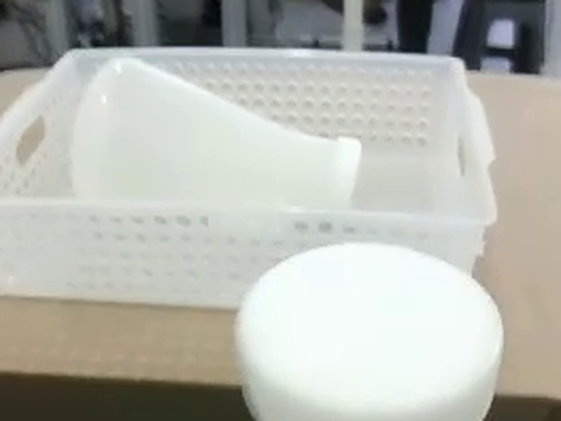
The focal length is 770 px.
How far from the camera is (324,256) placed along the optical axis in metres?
0.164

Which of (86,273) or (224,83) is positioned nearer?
(86,273)

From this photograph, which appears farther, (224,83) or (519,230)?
(224,83)

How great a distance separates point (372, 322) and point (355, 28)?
204.3 cm

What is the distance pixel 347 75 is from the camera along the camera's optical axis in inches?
21.19

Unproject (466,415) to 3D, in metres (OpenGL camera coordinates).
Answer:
(0.034, -0.036, -0.133)

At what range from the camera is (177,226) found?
0.382 m

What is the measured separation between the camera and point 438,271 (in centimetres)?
15.6

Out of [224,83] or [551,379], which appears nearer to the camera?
[551,379]

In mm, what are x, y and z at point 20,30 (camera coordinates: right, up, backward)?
(-921, 659, -2608)

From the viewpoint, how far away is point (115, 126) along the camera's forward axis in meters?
0.453

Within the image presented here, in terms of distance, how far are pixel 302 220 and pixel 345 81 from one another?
20.1 centimetres

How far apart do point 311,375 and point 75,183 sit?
339 mm

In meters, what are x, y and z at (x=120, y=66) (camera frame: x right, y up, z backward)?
(-0.097, 0.089, -0.458)

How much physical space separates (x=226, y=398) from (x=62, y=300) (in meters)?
0.147

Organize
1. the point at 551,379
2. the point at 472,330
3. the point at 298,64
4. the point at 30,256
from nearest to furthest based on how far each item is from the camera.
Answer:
the point at 472,330
the point at 551,379
the point at 30,256
the point at 298,64

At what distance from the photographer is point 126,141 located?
452mm

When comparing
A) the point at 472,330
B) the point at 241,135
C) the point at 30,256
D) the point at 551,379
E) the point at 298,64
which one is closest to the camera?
the point at 472,330

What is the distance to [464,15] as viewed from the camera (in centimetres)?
248.5

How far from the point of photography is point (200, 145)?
0.454 meters

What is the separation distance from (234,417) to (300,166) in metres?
0.177

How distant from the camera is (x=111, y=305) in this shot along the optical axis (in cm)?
42.5
